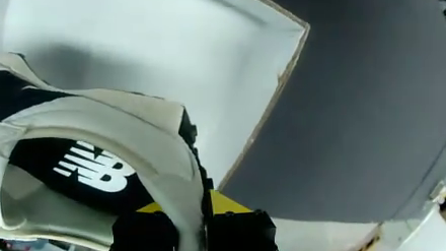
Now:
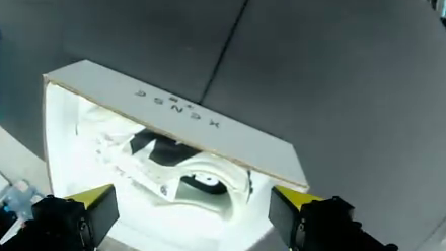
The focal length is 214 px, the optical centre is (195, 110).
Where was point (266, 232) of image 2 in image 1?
[260, 124]
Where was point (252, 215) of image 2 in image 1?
[230, 125]
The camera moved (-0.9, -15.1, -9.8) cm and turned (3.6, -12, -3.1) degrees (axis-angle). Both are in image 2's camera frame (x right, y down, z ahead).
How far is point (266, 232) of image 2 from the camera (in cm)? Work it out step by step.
Match in image 1: (260, 124)
Lens distortion: too large to triangulate
Estimated depth ≈ 26.7 cm
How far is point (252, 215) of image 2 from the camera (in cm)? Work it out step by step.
Match in image 1: (230, 125)
Lens distortion: too large to triangulate
Estimated depth ≈ 34.0 cm
